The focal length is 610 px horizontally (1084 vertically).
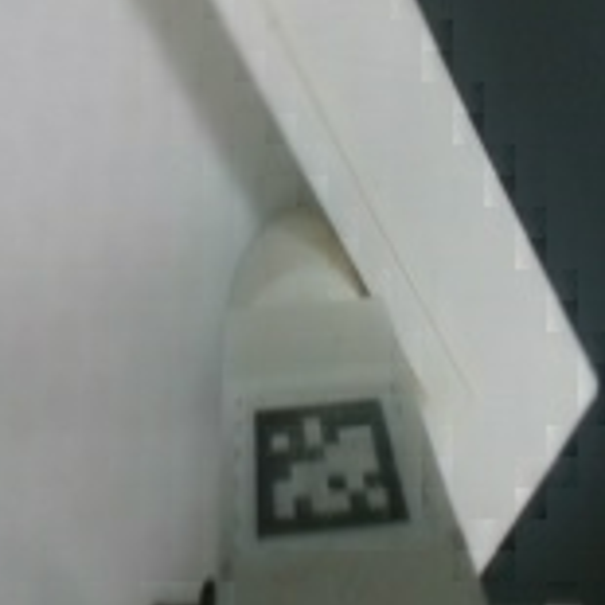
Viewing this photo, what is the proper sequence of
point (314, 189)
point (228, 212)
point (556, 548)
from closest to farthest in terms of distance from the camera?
point (314, 189), point (228, 212), point (556, 548)

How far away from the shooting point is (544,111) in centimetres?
14.7

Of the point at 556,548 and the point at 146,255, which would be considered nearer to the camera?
the point at 146,255

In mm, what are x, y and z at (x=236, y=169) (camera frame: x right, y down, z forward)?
(-15, -17, 142)

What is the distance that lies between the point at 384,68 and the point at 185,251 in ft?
0.18

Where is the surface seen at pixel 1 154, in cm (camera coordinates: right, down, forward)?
(-6.7, -1.9, 13.9)

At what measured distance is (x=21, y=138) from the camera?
13.8 centimetres

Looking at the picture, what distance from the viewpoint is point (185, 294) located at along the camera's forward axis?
0.15 metres

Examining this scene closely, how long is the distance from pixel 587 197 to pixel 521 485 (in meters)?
0.05

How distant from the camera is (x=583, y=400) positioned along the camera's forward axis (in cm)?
13.1

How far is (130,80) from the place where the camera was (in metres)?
0.14

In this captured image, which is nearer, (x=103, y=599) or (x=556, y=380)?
(x=556, y=380)

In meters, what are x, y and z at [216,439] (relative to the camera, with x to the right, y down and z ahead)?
(-0.021, 0.019, 0.153)

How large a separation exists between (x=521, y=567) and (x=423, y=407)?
0.202 feet

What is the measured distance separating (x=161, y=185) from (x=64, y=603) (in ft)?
0.22

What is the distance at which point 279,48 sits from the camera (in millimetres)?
113

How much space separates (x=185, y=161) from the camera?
0.464ft

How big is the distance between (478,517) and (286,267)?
0.05 meters

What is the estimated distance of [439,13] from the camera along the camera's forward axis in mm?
142

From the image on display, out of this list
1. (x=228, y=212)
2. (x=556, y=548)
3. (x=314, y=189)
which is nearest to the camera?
(x=314, y=189)

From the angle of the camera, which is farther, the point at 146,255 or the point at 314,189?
the point at 146,255

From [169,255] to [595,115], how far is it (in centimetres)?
10.3

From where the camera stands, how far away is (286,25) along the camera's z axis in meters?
0.11
